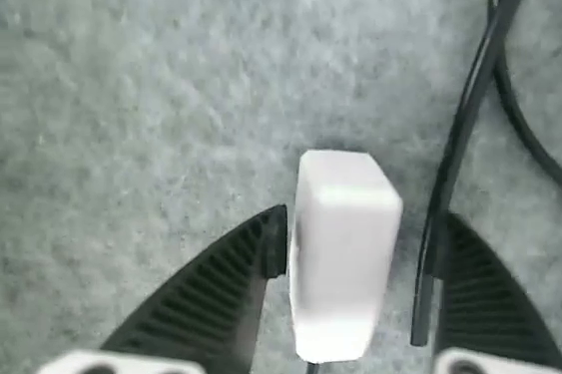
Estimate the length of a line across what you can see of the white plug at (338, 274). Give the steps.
Actual size ≈ 6.2 cm
Edges: (326, 362), (355, 152)
Size in pixels = √((355 - 326)² + (362 - 152)²) = 212 px
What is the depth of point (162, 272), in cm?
15.3
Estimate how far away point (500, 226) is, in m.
0.14
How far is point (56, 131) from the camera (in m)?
0.14
